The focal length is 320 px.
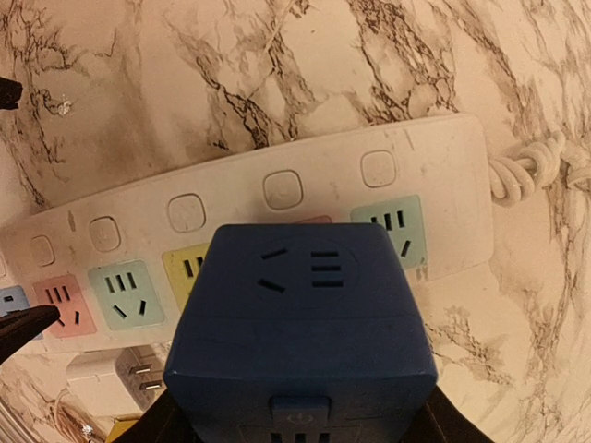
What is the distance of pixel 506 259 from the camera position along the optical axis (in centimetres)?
17.7

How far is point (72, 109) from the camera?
142 millimetres

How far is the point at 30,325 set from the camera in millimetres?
88

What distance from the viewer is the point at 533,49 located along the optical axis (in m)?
0.150

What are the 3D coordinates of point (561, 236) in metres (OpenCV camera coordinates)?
(0.206, 0.013, 0.179)

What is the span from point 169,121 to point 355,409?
0.147 meters

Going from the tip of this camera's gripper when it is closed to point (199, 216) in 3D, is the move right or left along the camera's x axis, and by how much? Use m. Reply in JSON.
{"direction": "left", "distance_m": 0.038}

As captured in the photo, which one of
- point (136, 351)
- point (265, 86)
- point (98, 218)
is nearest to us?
point (98, 218)

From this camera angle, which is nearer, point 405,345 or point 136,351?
point 405,345

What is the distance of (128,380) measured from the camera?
154 mm

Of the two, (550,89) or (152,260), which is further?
(550,89)

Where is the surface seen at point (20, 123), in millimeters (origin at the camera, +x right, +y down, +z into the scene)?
(-162, -58, 140)

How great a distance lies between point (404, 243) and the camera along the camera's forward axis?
13.7 cm

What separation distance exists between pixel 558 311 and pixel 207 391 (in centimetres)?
28.1

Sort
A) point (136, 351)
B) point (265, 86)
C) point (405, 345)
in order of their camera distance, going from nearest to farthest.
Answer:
1. point (405, 345)
2. point (265, 86)
3. point (136, 351)

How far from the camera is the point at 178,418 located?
6.2 centimetres

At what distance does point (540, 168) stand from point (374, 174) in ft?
0.383

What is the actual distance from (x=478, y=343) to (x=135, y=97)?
0.268 meters

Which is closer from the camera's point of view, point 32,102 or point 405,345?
point 405,345

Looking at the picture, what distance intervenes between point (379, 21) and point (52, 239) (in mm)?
201

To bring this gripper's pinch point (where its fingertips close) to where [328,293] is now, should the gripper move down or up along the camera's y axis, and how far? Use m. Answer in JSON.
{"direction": "up", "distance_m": 0.034}

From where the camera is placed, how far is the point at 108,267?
13.1 centimetres

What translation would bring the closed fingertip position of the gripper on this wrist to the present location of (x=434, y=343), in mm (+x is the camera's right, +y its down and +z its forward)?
(96, 30, 91)

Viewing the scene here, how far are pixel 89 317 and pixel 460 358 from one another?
0.774 feet

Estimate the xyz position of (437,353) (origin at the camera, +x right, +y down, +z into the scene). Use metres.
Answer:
(0.101, 0.091, 0.188)

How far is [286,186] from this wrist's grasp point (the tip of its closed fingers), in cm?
7.4

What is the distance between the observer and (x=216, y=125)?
15.1 cm
